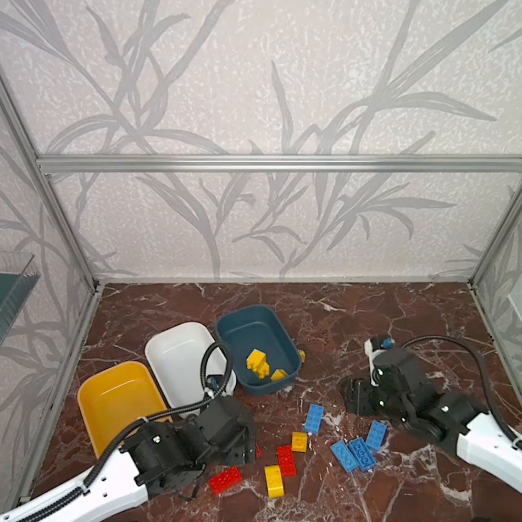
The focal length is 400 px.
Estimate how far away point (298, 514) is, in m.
0.817
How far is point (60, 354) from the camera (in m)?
1.112
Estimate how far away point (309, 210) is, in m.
1.087
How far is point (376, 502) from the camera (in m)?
0.829
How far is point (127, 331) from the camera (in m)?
1.113
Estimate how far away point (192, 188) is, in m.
1.036
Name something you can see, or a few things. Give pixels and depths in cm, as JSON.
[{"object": "yellow lego brick", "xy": [273, 476], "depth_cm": 84.3}, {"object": "small yellow lego", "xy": [299, 444], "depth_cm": 89.4}, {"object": "red lego brick", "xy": [230, 477], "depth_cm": 84.3}, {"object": "red lego brick", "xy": [287, 460], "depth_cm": 86.3}, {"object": "blue lego brick", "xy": [315, 418], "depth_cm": 93.5}, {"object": "blue lego brick", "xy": [375, 438], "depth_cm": 90.3}]
